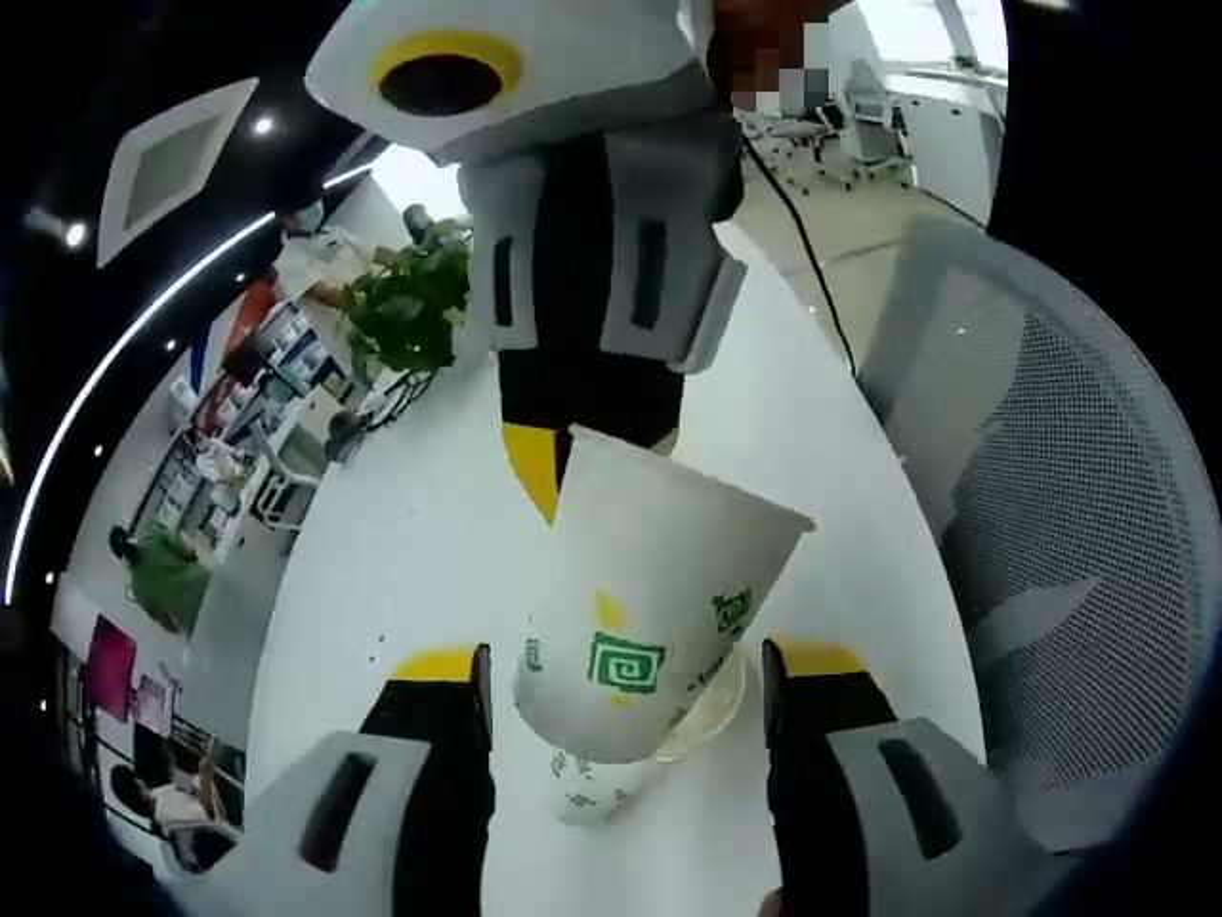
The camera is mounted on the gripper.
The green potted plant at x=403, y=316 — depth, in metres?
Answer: 0.587
